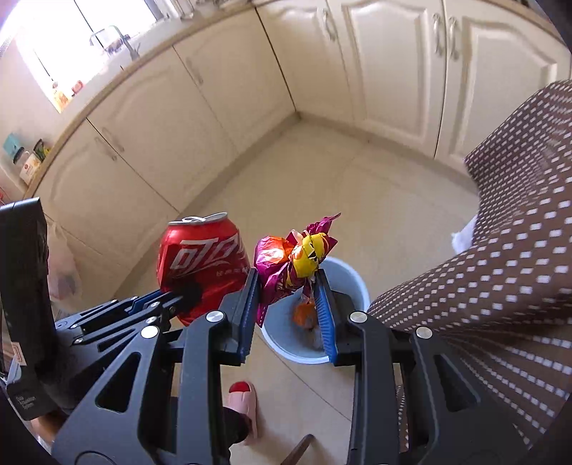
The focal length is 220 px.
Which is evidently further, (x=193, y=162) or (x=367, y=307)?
(x=193, y=162)

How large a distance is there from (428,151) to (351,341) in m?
0.923

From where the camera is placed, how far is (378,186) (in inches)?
33.72

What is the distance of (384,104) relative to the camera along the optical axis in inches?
28.85

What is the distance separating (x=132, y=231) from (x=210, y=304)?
96.9cm

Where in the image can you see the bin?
(351,287)

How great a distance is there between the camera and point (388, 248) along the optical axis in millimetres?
715

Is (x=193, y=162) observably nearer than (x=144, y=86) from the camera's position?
No

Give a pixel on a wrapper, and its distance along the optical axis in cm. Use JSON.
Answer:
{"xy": [286, 264], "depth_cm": 11.1}

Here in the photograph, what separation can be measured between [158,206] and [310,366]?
925 millimetres

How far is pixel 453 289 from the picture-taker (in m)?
0.132

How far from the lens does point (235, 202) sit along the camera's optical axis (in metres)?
1.057

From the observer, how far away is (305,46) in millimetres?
736

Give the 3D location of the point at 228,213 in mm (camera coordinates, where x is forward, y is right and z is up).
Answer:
(1033, -279, 35)

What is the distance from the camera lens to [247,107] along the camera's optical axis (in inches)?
38.70

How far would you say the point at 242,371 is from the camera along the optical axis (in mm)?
632

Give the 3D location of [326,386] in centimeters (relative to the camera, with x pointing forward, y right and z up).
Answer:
(53.7, 12.3, -51.4)

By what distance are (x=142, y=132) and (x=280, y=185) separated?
2.193 feet
